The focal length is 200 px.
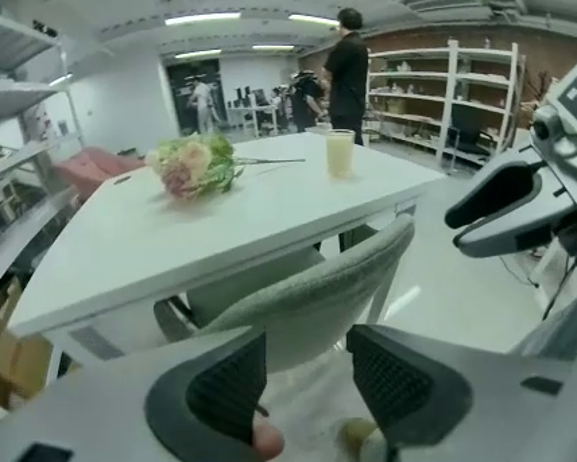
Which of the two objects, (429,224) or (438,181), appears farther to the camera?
(429,224)

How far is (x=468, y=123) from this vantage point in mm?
1994

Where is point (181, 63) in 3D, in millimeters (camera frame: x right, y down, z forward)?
(-3166, -4717, 4495)

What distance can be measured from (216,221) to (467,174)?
3.469 meters

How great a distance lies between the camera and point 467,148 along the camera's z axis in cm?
193.3

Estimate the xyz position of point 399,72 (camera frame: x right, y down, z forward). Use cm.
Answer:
(208.6, -309.0, 294.8)

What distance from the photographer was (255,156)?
1.752ft

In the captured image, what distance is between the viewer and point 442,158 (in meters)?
2.837

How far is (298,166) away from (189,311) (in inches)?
19.32

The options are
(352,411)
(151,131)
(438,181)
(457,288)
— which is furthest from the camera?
(151,131)

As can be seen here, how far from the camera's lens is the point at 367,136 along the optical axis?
3.119 meters

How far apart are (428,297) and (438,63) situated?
409.7 cm

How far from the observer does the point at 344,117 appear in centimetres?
148.3

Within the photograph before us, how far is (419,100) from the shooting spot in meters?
2.962

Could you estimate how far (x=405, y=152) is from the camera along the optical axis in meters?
3.087

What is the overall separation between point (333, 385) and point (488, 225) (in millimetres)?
869

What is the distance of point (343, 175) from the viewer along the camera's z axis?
37.5 cm

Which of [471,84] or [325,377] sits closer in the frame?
[325,377]

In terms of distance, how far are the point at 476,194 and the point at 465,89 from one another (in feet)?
12.790

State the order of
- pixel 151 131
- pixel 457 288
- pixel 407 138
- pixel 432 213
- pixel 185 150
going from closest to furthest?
pixel 185 150
pixel 457 288
pixel 432 213
pixel 407 138
pixel 151 131

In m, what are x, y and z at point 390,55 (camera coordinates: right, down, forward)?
(1.976, -3.551, 2.992)

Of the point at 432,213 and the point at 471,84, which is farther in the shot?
the point at 471,84

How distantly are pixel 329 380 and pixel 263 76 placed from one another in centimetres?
708.5
